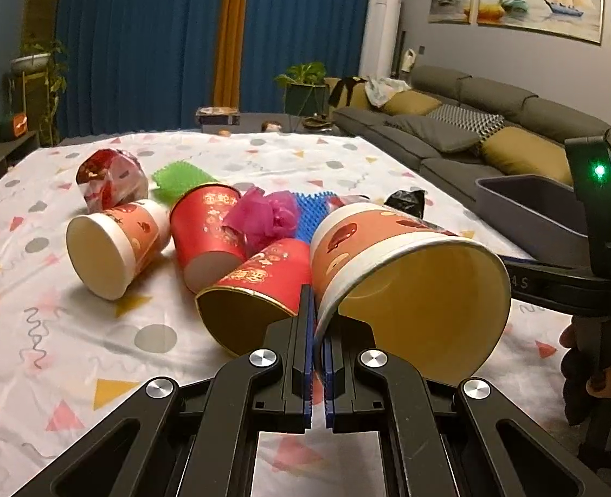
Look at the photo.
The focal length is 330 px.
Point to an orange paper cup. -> (404, 280)
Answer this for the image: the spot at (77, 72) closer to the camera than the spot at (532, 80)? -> No
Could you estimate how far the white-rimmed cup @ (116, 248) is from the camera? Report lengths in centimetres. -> 21.2
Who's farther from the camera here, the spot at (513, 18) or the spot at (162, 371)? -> spot at (513, 18)
